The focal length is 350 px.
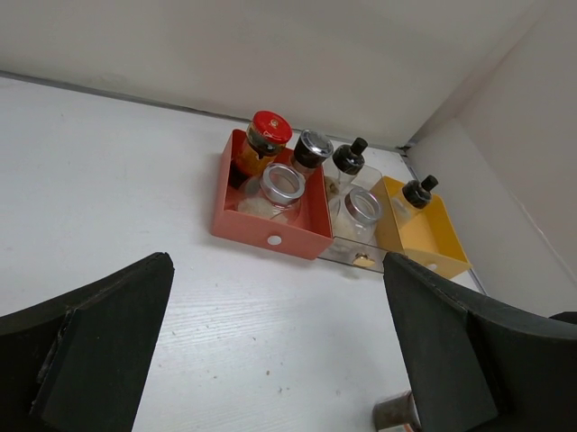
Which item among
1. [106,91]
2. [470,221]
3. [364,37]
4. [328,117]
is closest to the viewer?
[106,91]

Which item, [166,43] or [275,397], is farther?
[166,43]

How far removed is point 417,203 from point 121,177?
1.734 feet

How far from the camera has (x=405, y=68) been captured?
2.599ft

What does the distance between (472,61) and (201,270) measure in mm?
804

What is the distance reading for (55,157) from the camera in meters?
0.482

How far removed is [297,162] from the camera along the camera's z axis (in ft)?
1.966

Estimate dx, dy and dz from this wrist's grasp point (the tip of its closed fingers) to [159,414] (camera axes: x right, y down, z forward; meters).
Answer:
(-0.135, 0.190, 0.223)

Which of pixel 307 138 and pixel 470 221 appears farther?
pixel 470 221

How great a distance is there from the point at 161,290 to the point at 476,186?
944 mm

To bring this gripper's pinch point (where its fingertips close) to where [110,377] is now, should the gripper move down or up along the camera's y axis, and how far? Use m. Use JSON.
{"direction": "down", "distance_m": 0.027}

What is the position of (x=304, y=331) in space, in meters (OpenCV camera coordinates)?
(0.020, 0.162, 0.517)

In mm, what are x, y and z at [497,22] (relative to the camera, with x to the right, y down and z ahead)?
(451, -434, 763)

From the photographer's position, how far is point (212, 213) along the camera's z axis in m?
0.560

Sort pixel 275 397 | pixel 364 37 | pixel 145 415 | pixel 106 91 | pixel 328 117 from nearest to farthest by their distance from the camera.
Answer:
pixel 145 415
pixel 275 397
pixel 106 91
pixel 364 37
pixel 328 117

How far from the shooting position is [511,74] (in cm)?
84.2

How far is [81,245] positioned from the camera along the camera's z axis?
0.432 m

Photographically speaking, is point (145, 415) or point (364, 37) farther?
point (364, 37)

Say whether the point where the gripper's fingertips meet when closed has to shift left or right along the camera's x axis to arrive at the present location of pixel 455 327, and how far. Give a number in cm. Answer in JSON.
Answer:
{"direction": "right", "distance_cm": 4.8}

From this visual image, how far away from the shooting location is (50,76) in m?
0.562

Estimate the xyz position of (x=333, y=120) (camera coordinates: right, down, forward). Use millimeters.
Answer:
(103, -247, 859)

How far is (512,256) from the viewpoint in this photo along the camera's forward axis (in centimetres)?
81.6

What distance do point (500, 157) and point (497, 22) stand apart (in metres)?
0.304

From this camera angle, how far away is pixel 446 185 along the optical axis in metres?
0.973

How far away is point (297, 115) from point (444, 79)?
0.384 meters

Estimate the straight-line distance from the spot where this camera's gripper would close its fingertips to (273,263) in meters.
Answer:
0.417

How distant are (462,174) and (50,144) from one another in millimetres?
919
